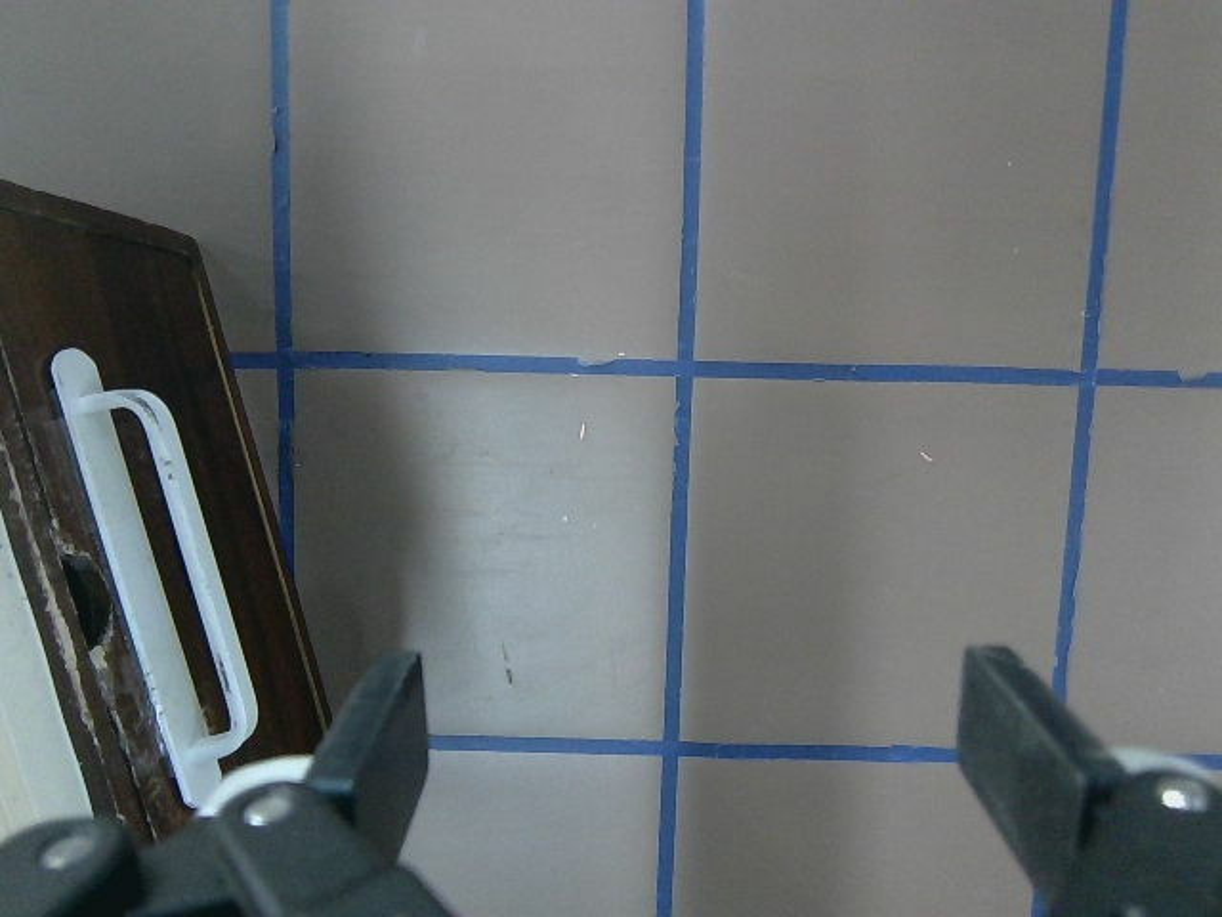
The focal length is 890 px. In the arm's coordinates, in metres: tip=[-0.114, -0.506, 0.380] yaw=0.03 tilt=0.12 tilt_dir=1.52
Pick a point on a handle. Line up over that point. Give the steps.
Handle: at (193, 749)
Going straight down, the gripper lands at: (656, 463)
Gap right in the picture ≈ -0.201 m
Gap up in the picture ≈ -0.103 m
Picture right, in the arm's axes = (cos(yaw), sin(yaw)) = (cos(0.03), sin(0.03)) = (1.000, 0.030)
Picture up, in the arm's axes = (-sin(yaw), cos(yaw)) = (-0.030, 1.000)
Move = gap right · picture right + gap up · picture up = -0.201 · (1.000, 0.030) + (-0.103) · (-0.030, 1.000) = (-0.198, -0.109) m
New position = tip + move = (-0.114, -0.506) + (-0.198, -0.109) = (-0.312, -0.615) m
Distance to move = √((-0.198)² + (-0.109)²) = 0.226 m
Lined up already (within 0.02 m)? 0.226 ≥ 0.02, so no
